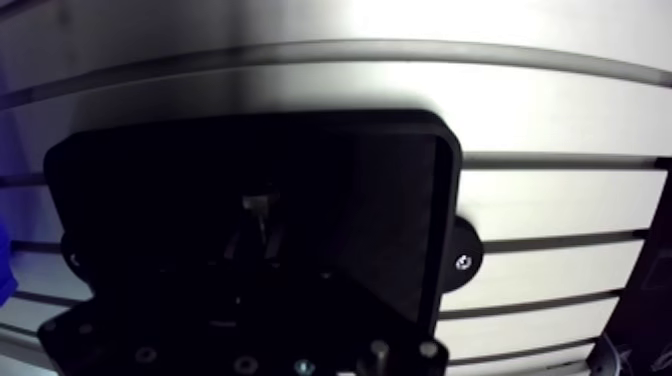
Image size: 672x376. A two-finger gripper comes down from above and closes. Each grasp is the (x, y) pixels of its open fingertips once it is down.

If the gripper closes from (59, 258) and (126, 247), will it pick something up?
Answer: Yes

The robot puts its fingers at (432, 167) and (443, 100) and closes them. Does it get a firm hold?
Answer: No

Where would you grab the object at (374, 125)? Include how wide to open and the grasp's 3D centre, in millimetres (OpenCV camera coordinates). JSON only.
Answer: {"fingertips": [[222, 99], [229, 165]], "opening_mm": 30, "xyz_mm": [-45, -28, 156]}

